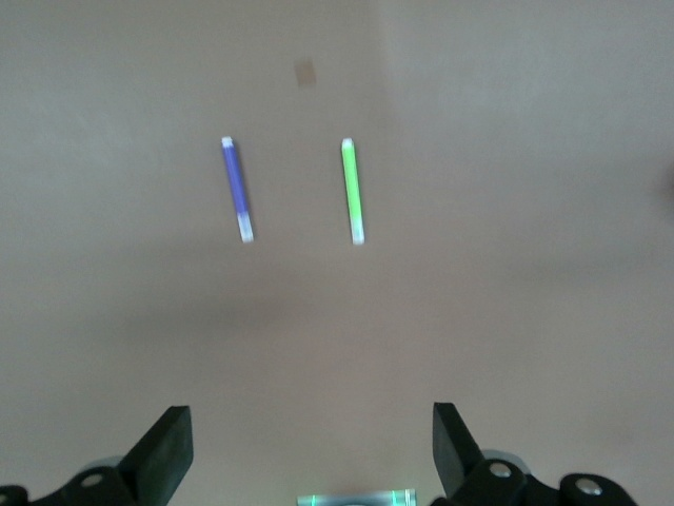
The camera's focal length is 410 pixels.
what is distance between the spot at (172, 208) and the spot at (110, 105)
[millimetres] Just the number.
148
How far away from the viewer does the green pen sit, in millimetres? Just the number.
535
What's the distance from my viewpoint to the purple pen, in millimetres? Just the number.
541
